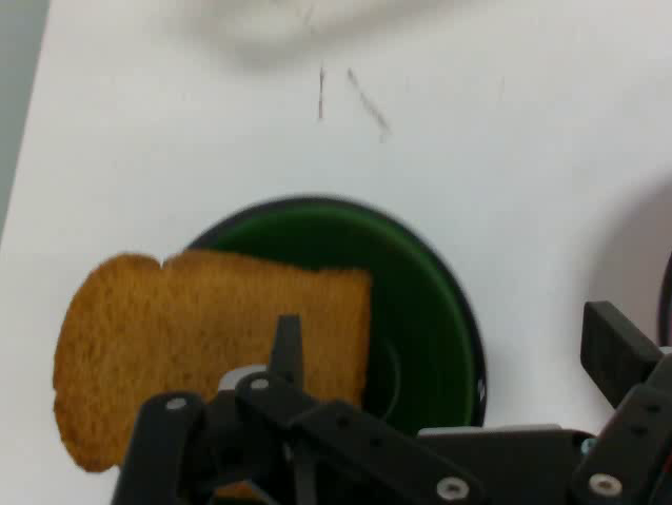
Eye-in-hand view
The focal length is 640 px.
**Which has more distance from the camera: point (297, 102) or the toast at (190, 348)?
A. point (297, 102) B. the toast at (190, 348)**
A

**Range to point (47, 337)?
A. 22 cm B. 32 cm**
B

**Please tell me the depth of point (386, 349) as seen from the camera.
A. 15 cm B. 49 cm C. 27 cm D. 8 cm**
C

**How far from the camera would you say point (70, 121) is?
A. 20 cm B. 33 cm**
B

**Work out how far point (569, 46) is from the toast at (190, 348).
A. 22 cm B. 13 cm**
A

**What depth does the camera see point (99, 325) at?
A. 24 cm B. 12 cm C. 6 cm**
A

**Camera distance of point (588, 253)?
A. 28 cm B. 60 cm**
A

